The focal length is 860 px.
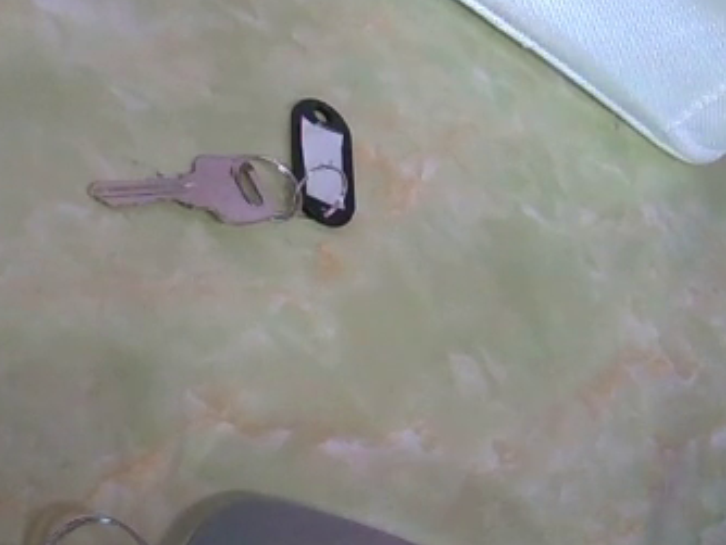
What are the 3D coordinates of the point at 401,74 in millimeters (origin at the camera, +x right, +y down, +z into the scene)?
(13, -72, 324)

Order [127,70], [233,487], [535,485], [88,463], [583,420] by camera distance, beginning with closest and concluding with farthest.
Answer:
[88,463] → [233,487] → [127,70] → [535,485] → [583,420]

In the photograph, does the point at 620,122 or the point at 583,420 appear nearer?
the point at 583,420

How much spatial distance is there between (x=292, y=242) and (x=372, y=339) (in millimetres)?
37

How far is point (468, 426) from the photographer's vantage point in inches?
10.12

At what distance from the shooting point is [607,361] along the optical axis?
1.037 feet

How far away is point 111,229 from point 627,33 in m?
0.25

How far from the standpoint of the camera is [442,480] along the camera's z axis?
0.788 feet

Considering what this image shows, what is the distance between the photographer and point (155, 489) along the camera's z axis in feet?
0.61

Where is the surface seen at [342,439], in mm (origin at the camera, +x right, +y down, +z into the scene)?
(-6, 44, 226)

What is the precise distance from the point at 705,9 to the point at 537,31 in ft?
0.20

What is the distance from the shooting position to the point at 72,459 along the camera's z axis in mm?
177

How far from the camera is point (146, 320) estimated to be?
0.20m

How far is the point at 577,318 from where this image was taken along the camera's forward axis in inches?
12.50

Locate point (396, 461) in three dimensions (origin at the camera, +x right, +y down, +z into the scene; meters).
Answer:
(0.009, 0.052, 0.234)

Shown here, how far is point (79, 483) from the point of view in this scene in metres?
0.17

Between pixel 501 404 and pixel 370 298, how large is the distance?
5.3 cm

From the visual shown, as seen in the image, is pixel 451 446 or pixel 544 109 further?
pixel 544 109

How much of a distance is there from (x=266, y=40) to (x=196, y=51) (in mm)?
31

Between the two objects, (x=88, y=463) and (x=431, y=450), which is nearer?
(x=88, y=463)

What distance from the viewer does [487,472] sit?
0.829 feet

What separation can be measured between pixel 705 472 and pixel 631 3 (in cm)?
18.3

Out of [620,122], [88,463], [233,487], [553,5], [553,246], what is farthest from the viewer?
[620,122]
